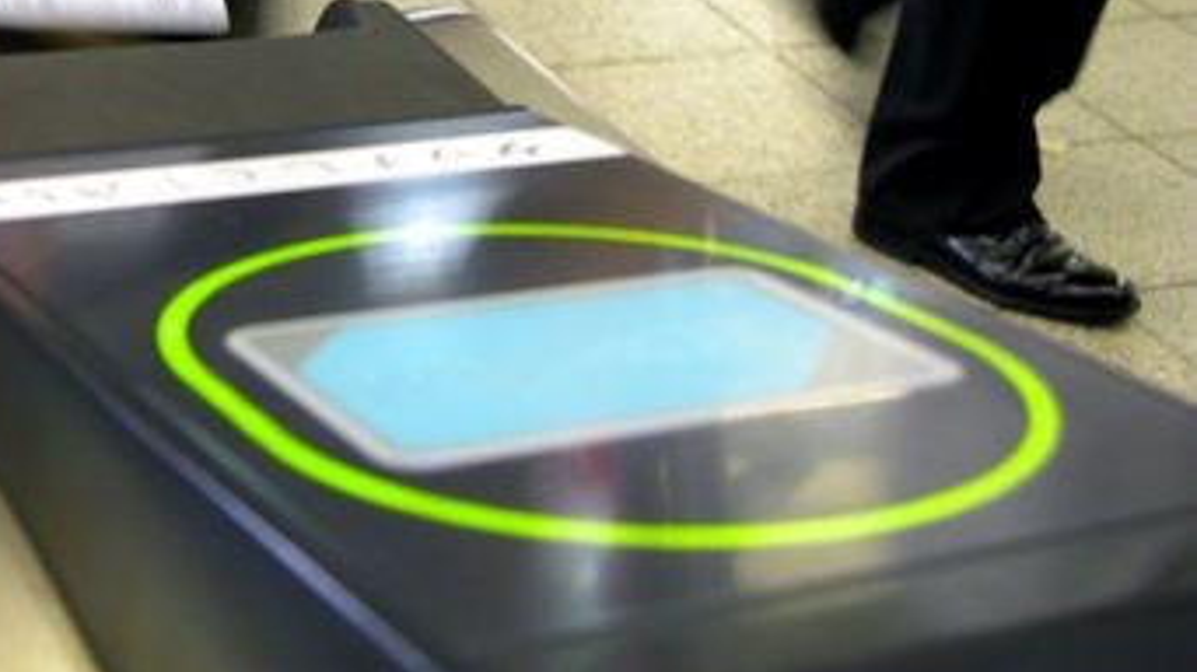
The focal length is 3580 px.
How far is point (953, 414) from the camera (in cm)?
86.9
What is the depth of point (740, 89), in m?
3.126
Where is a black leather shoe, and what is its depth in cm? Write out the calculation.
Position in the image: (1016, 271)
Edge pixels: (855, 229), (1139, 302)
Apparent size = √((1139 − 855)² + (302 − 229)²) = 293 px
Real size ≈ 22.5 cm
Depth = focal length × real size ÷ apparent size = 3580 × 22.5 ÷ 293 = 274.9 cm
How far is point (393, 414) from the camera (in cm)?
85.2
